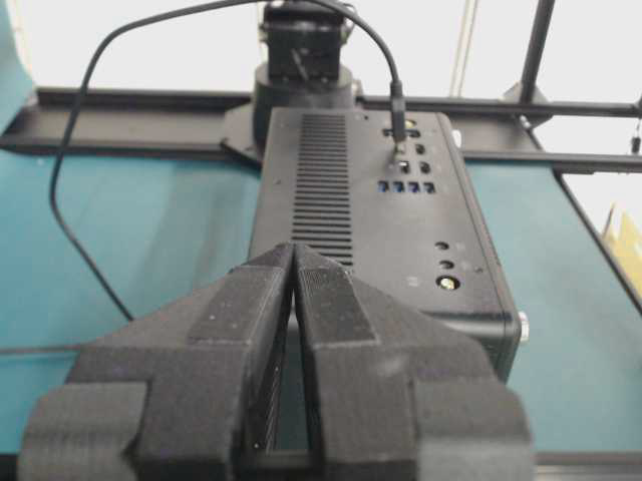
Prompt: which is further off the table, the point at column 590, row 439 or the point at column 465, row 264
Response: point at column 465, row 264

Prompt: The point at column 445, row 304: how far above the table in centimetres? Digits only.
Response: 19.9

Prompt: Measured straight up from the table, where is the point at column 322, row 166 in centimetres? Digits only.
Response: 19.7

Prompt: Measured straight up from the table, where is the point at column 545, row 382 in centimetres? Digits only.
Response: 0.0

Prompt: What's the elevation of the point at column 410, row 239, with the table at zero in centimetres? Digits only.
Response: 19.9

